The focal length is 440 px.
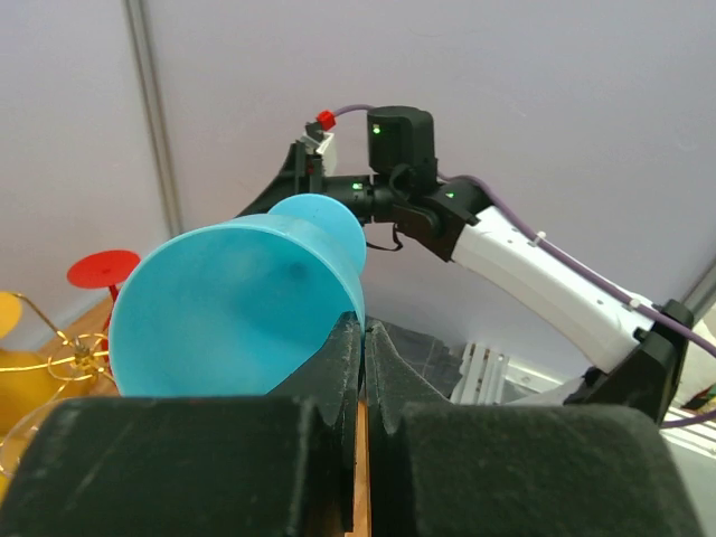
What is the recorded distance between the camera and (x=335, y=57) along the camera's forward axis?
67.2 cm

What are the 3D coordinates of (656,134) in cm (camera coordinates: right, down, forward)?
(38.4, -18.2, 57.0)

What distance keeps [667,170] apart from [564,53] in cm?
21.4

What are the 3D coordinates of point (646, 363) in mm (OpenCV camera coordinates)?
(219, 70, 337)

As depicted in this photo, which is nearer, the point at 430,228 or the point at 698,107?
the point at 430,228

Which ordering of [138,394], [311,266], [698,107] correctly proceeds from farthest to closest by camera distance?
[698,107], [311,266], [138,394]

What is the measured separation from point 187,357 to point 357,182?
361 millimetres

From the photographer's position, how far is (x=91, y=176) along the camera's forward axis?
80.2 cm

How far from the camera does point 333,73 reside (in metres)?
0.69

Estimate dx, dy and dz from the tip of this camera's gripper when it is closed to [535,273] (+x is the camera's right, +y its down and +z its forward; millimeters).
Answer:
(154, -18, 243)

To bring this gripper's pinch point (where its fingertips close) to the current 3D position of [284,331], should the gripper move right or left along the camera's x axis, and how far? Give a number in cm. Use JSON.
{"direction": "left", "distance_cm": 3.1}

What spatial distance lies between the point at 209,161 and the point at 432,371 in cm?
61.4

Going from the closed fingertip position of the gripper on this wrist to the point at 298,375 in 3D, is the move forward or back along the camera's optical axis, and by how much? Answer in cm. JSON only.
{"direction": "back", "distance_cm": 5.6}

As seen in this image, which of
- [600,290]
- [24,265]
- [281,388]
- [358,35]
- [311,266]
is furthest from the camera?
[24,265]

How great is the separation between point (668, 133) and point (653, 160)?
38mm

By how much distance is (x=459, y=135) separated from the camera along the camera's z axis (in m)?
0.67

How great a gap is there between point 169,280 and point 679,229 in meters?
0.71

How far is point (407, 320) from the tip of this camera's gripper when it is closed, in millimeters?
800

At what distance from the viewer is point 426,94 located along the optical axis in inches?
25.68

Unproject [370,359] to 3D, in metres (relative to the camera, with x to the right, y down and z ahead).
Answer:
(0.001, 0.021, 0.105)

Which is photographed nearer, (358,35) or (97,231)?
(358,35)

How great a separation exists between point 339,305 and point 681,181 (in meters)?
0.63

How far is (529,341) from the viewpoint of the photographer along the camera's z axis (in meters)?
0.86

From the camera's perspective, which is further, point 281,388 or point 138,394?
point 138,394

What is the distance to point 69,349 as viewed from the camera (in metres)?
0.41

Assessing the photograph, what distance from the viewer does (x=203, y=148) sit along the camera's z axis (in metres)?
0.88

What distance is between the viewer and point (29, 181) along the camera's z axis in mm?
702
